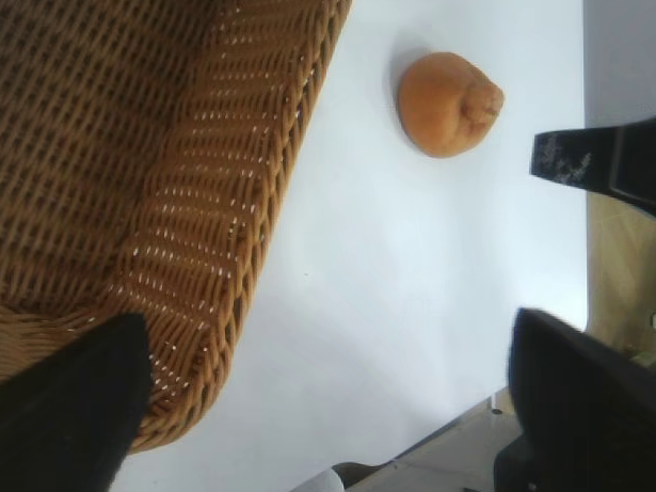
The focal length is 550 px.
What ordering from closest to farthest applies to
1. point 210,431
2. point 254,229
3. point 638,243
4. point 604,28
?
point 254,229, point 210,431, point 604,28, point 638,243

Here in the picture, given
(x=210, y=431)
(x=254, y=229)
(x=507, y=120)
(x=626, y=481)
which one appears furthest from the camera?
(x=507, y=120)

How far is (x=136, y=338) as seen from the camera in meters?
0.109

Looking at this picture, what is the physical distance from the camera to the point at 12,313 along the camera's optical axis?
0.833 feet

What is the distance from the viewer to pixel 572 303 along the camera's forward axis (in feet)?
2.190

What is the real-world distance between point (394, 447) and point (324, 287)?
0.541 ft

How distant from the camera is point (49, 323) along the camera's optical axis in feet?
0.860

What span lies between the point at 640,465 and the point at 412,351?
16.26 inches

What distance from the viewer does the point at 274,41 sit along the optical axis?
278 millimetres

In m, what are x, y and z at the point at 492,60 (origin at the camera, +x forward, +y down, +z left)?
(0.522, -0.177, -0.157)

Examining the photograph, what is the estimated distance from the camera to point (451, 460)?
0.505 m

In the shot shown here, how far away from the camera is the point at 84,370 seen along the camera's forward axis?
93mm

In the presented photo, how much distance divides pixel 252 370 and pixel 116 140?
0.172 meters

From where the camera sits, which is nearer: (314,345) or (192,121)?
(192,121)

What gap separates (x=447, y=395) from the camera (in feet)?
1.691

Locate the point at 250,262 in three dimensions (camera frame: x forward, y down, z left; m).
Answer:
(0.244, 0.007, 0.034)

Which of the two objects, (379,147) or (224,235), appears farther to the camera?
(379,147)

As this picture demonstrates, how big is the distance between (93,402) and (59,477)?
13 mm

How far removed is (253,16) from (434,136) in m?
0.191

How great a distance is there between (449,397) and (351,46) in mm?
325

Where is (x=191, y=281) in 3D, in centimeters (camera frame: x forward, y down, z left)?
(25.8, 1.6, 6.3)

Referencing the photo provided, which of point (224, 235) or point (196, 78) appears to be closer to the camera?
point (224, 235)

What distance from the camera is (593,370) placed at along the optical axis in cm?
9.0
